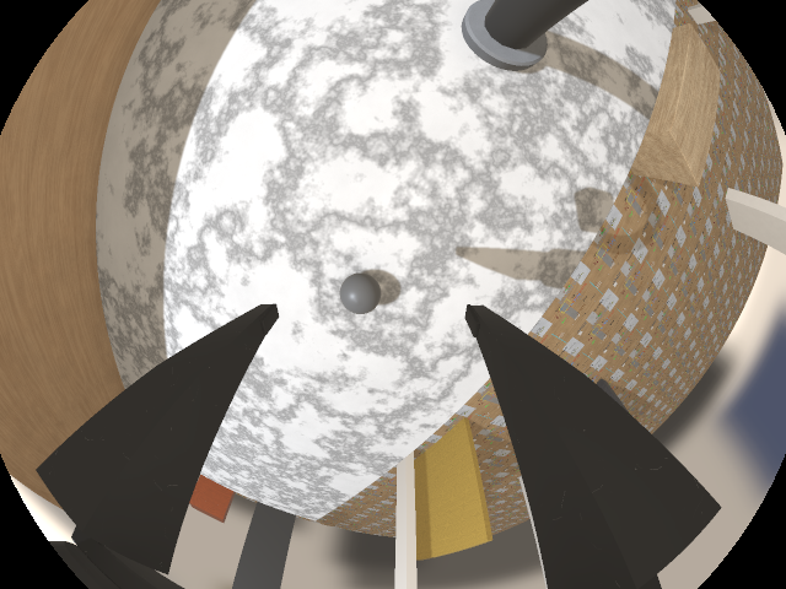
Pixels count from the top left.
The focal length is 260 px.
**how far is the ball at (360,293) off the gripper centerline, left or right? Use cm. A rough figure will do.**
left: 2cm

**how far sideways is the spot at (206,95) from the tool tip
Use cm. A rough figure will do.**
left: 20cm

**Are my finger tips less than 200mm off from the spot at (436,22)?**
no

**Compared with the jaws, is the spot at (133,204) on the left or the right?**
left

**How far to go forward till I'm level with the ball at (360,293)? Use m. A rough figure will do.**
~0.12m

